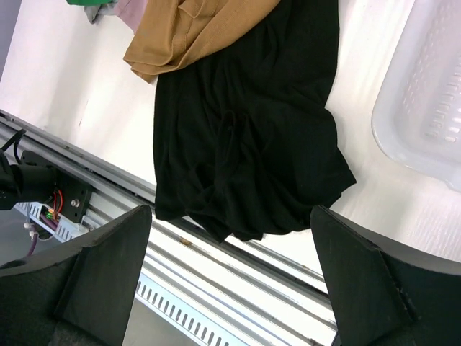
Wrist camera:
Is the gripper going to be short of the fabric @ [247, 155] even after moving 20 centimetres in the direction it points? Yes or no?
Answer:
no
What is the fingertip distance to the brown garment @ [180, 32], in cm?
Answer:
31.0
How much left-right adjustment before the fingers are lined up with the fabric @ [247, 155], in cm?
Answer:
1.8 right
